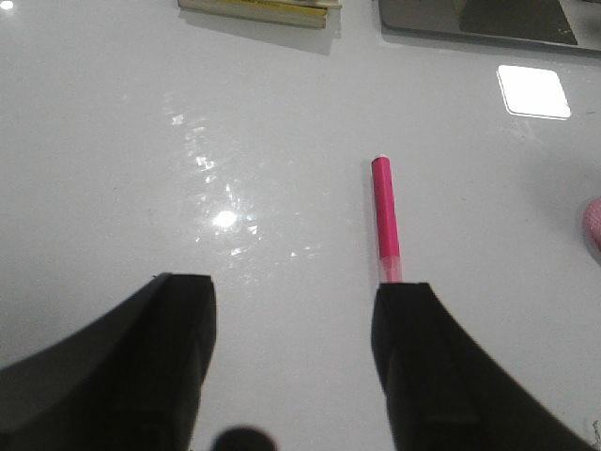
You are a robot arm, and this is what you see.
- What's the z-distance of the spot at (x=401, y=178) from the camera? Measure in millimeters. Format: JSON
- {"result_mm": 397}
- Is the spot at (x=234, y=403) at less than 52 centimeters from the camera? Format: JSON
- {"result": true}
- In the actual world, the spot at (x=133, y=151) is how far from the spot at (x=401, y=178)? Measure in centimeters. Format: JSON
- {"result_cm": 22.5}
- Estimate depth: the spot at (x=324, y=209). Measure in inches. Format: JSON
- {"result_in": 14.6}
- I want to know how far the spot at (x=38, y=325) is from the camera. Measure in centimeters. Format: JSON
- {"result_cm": 29.7}
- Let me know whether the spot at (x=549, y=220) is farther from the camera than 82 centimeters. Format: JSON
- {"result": false}
